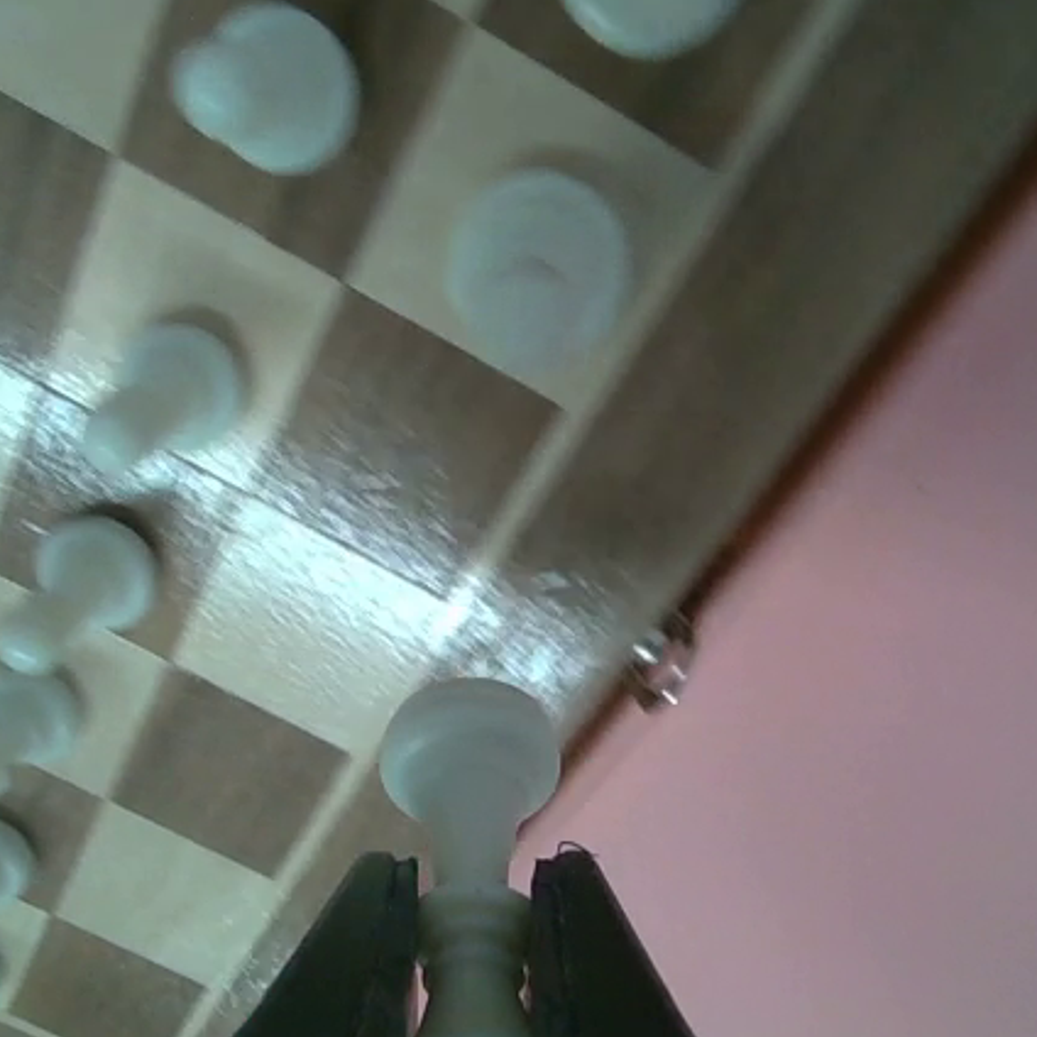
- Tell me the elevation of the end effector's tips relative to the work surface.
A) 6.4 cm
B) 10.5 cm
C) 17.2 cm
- A
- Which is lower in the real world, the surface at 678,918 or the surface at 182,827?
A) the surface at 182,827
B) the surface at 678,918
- B
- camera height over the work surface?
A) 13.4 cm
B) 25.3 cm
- A
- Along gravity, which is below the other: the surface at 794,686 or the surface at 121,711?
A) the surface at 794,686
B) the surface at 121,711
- A
